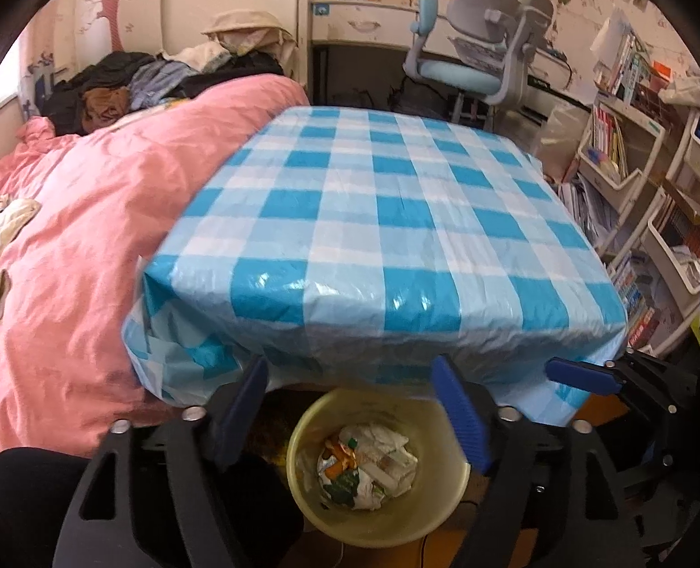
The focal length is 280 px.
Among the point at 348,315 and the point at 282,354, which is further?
the point at 282,354

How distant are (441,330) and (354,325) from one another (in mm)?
63

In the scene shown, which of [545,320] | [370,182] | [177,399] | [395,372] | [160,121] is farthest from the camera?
[160,121]

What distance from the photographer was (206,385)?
211mm

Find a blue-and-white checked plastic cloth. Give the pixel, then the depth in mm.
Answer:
(374,209), 265 mm

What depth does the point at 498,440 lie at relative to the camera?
0.065 meters

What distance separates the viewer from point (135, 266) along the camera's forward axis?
0.611ft

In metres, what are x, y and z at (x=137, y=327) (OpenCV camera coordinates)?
(-0.162, 0.033, 0.164)

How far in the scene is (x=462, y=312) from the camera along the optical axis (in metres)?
0.189

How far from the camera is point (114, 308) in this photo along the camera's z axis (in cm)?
15.9

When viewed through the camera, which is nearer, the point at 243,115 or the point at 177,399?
the point at 177,399

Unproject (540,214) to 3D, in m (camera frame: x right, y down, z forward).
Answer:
(0.252, -0.093, 0.297)

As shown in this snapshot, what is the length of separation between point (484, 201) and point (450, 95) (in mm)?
1524

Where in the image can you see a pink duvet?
(90, 209)

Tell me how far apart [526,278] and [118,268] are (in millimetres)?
357

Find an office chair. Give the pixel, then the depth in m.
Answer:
[476, 74], 0.599 m

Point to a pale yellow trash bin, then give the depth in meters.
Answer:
[435,518], 0.221 meters

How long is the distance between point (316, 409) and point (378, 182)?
272 mm

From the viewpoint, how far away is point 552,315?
0.621ft

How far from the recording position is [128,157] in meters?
0.253

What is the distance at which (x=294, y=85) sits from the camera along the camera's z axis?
23.08 inches
